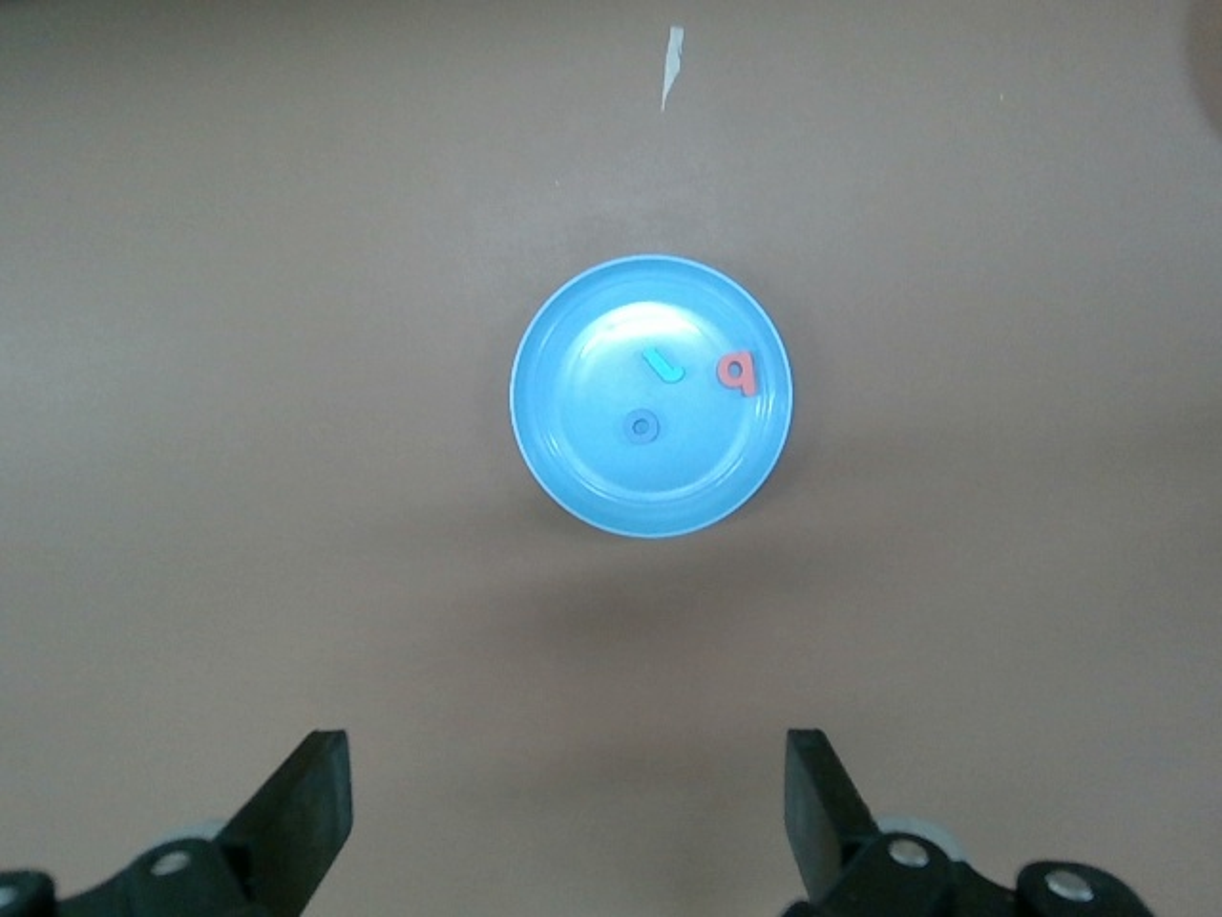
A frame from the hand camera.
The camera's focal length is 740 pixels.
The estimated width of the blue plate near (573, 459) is 19.8 centimeters.
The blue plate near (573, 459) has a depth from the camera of 54.5 centimeters.
